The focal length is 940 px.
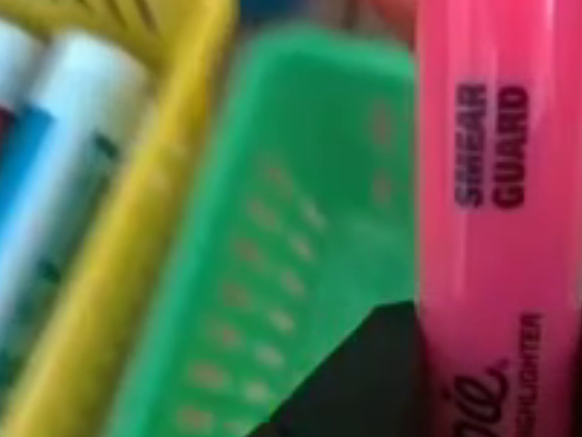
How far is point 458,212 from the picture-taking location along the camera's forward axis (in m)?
0.088

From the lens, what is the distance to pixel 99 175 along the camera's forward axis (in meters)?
0.177

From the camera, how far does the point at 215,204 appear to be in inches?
5.67

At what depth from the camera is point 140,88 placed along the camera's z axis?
179 mm

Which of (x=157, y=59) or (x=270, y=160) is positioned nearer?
(x=270, y=160)

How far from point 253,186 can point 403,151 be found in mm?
29

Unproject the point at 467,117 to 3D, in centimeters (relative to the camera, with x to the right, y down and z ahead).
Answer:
(1.7, -0.9, 8.6)

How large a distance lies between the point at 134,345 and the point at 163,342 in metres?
0.014

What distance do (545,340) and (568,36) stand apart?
0.029 metres

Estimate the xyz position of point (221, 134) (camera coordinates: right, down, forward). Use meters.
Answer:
(-0.010, -0.013, 0.146)

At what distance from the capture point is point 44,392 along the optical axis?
140 millimetres

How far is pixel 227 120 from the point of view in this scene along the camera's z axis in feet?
0.479

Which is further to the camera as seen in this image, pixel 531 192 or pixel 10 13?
pixel 10 13

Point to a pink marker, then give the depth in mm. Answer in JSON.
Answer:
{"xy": [502, 209], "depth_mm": 86}

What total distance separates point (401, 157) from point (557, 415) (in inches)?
3.31

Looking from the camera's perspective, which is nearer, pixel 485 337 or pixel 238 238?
pixel 485 337

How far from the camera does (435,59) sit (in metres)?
0.087

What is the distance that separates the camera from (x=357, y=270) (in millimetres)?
193
